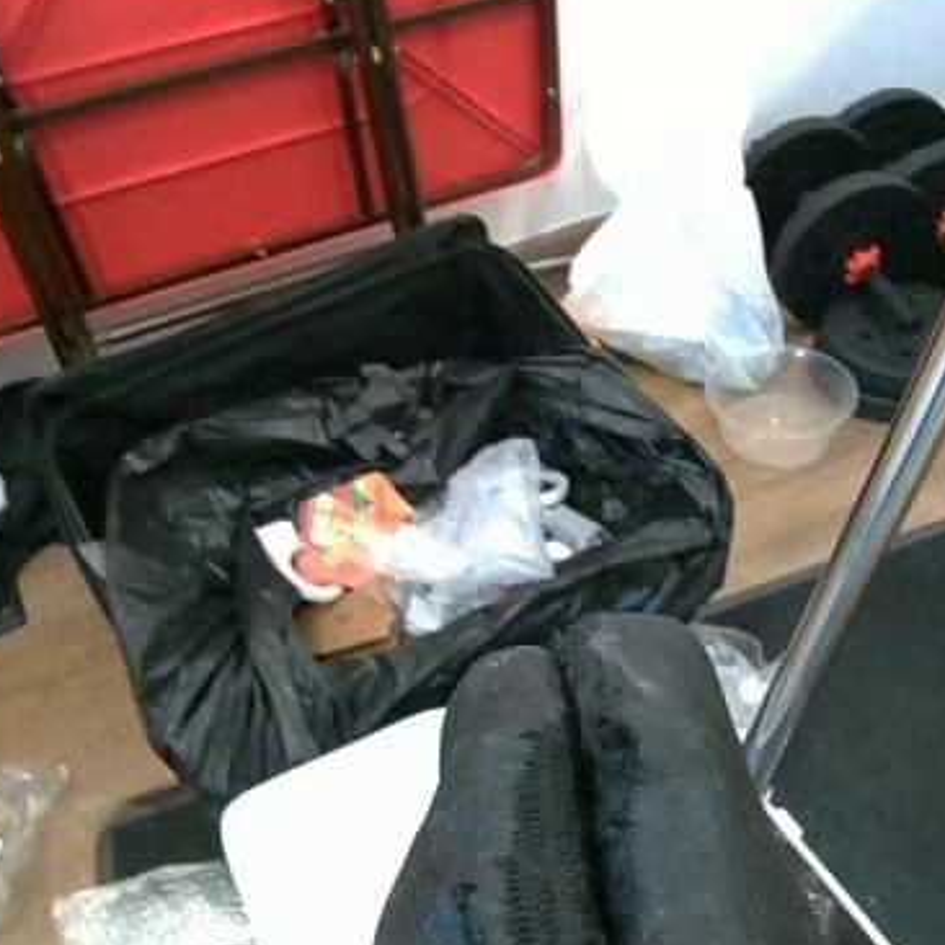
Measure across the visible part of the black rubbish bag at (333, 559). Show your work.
Real size ≈ 49.0 cm
Edge pixels: (121, 644), (676, 424)
Size in pixels = sqrt((676 - 121)^2 + (644 - 424)^2) = 597 px
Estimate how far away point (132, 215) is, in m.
1.133
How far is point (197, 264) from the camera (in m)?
1.197
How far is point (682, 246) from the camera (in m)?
1.262
